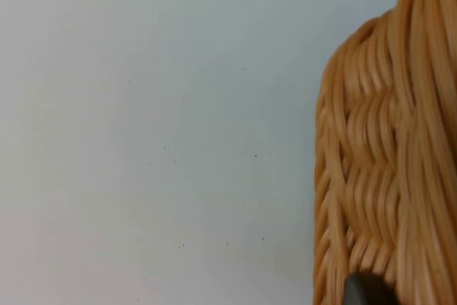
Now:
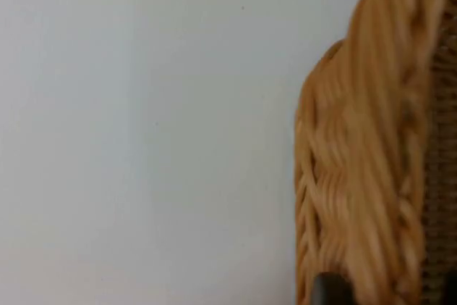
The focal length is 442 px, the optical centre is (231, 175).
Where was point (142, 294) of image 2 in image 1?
[72, 258]
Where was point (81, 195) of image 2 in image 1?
[32, 197]
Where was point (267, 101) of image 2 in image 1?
[154, 138]
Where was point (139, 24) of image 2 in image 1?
[68, 93]
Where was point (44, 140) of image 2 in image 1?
[9, 164]
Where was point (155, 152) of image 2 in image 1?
[80, 170]
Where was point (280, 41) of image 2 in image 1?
[162, 100]
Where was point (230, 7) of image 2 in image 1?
[128, 81]
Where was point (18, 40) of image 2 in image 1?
out of view
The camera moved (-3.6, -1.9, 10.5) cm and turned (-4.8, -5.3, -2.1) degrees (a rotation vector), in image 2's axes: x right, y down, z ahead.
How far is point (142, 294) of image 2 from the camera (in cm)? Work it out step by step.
Same point in image 1: (72, 258)
Lens distortion: small
With the camera's turn undone = (72, 258) rotated by (4.8, 5.3, 2.1) degrees = (116, 213)
Shift in y = 213 - 294 = -81 px
Pixels from centre = 213 - 175 = 38 px
Depth = (focal length * move down - pixels from centre * move ahead) / shift = (442 * (-1.9) - 38 * 10.5) / (-81) = (-839.8 - 399) / (-81) = -1238.8 / (-81) = 15.3 cm
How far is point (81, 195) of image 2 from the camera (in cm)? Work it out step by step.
Same point in image 1: (32, 197)
Lens distortion: small
With the camera's turn undone = (32, 197) rotated by (4.8, 5.3, 2.1) degrees = (79, 153)
Shift in y = 153 - 195 = -42 px
Pixels from centre = 153 - 175 = -22 px
Depth = (focal length * move down - pixels from centre * move ahead) / shift = (442 * (-1.9) - (-22) * 10.5) / (-42) = (-839.8 - (-231)) / (-42) = -608.8 / (-42) = 14.5 cm
